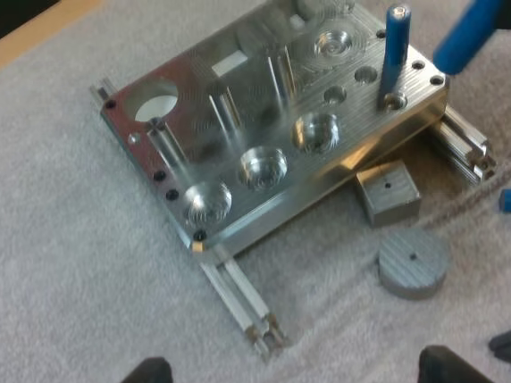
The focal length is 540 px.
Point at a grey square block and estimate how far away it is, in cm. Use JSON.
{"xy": [389, 191], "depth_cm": 42.8}
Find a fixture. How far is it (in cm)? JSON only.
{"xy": [280, 134], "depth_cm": 43.6}
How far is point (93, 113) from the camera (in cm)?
55.6
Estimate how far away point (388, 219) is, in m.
0.436
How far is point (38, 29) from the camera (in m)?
0.632
